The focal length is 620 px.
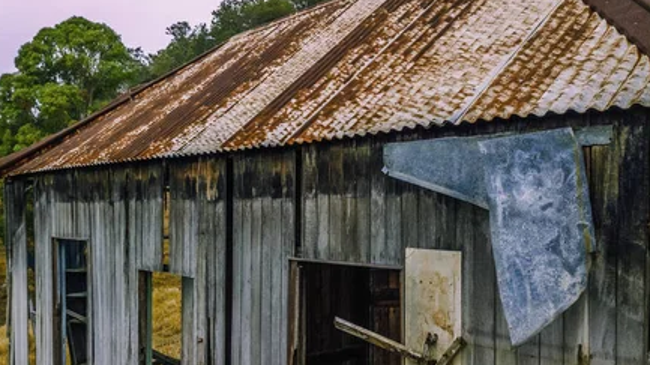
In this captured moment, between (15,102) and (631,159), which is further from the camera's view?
(15,102)

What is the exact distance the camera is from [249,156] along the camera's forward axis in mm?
5128

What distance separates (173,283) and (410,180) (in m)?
21.5

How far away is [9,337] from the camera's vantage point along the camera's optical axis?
30.1 ft

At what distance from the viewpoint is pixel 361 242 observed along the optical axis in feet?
14.0

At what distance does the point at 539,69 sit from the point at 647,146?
97cm

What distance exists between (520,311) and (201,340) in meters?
3.27

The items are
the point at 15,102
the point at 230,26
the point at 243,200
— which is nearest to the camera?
the point at 243,200

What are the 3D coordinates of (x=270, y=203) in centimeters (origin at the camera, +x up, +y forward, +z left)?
(-17, 494, 43)

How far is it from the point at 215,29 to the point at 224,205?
118ft

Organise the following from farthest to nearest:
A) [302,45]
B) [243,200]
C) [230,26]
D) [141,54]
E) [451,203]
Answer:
[141,54] > [230,26] > [302,45] > [243,200] > [451,203]

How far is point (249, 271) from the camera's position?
515 cm

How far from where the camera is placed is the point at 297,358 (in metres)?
4.75

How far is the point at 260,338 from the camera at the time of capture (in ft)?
16.4

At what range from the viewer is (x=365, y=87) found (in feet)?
16.0

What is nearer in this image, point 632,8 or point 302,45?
point 632,8

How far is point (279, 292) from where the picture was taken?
4.84 meters

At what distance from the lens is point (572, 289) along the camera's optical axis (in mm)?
3083

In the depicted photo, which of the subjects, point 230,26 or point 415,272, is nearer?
point 415,272

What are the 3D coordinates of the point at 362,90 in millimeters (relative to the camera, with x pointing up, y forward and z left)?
(711, 4834, -291)

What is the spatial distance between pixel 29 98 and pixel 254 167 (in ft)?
67.5

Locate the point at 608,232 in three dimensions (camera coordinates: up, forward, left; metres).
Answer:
(-0.25, 3.08, -1.41)

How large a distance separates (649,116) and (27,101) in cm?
2356
